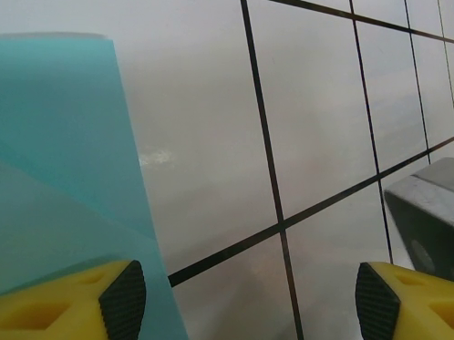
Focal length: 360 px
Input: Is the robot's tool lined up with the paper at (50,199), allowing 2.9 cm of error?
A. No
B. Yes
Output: A
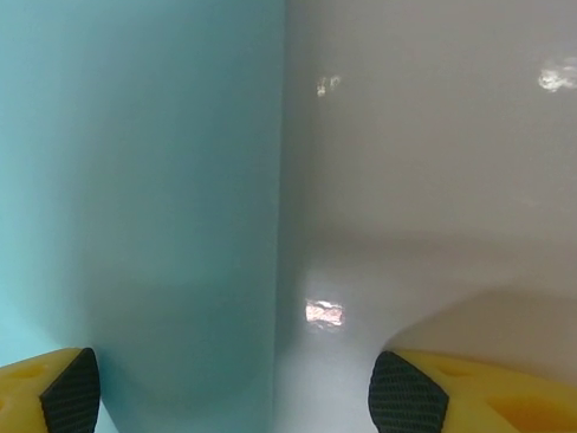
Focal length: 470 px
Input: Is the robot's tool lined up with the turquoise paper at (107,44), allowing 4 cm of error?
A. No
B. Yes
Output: A
